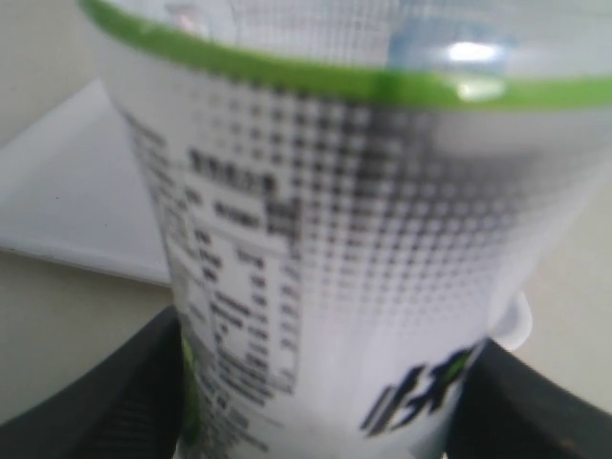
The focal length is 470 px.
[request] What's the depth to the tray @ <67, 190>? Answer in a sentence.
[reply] That's 24.2 cm.
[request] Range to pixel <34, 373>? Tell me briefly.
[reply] Close to 16.8 cm.
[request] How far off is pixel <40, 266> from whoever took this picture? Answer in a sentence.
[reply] Its depth is about 20.4 cm.
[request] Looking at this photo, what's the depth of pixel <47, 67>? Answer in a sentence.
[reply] It's 33.9 cm away.
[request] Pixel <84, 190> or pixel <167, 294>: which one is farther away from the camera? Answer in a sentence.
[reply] That's pixel <84, 190>.
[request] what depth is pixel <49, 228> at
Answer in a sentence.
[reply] It's roughly 22.0 cm from the lens.
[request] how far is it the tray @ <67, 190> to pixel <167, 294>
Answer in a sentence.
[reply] I'd say 8.7 cm.
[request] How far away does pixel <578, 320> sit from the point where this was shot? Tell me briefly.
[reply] About 23.8 cm from the camera.
